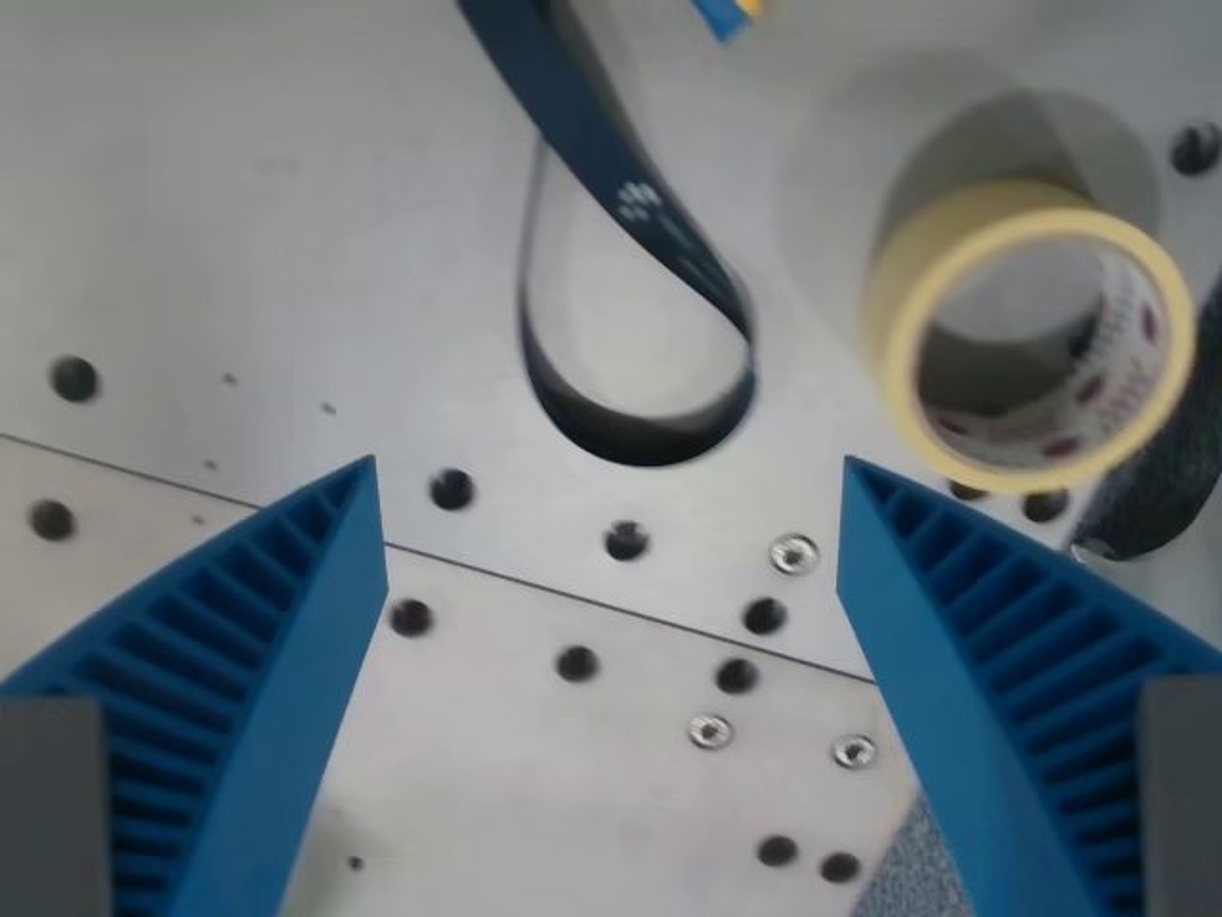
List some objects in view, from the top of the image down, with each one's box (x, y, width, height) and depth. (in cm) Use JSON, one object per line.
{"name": "dark blue lanyard strap", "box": [458, 0, 296, 466], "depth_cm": 36.9}
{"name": "yellow masking tape roll", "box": [861, 181, 334, 310], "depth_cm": 39.4}
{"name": "small metal screw", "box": [769, 533, 50, 42], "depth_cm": 46.4}
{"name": "small metal screw", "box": [687, 714, 46, 37], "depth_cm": 50.1}
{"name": "small metal screw", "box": [832, 736, 44, 34], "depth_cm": 50.5}

